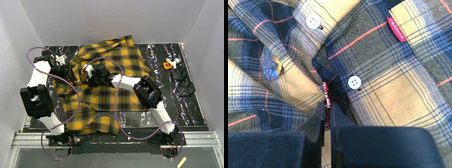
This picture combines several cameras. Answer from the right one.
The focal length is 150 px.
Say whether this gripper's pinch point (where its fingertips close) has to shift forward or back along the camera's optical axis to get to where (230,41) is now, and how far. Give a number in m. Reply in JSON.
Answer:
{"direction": "forward", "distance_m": 0.023}

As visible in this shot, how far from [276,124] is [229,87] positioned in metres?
0.053

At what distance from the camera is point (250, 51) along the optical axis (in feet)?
0.547

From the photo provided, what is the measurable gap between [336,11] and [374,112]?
0.092m

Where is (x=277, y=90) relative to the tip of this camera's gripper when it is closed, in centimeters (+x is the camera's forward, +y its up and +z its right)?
(0.3, 1.2, -4.7)

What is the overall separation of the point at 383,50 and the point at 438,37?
0.047 metres

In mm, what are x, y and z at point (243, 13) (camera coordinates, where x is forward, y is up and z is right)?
(137, 66, -91)

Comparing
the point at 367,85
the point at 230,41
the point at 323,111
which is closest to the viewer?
the point at 323,111

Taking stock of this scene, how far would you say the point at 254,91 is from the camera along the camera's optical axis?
0.133 metres

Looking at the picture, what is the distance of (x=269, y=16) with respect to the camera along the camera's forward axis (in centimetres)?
14.7

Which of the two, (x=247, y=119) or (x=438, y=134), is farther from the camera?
(x=247, y=119)

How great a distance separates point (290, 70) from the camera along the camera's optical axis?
0.454ft

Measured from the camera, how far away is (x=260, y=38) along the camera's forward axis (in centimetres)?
13.4

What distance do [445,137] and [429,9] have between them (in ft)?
0.353

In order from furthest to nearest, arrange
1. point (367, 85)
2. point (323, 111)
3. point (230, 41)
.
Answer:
point (230, 41) > point (367, 85) > point (323, 111)

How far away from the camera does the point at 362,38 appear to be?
5.31 inches

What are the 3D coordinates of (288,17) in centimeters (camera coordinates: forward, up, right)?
(16.3, 7.3, -5.6)

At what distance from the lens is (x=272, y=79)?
6.01 inches

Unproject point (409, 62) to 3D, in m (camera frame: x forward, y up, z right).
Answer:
(0.134, 0.018, 0.059)

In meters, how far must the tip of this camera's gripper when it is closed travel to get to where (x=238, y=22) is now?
0.121

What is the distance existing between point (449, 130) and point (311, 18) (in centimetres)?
14.4

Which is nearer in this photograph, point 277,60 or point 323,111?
point 323,111

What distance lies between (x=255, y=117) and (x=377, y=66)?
0.130m

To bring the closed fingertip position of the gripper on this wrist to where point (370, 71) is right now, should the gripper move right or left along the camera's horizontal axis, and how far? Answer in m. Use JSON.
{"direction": "right", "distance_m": 0.044}

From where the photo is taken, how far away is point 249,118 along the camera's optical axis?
0.493 ft

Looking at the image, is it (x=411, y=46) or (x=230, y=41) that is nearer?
(x=411, y=46)

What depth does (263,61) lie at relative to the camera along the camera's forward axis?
161 mm
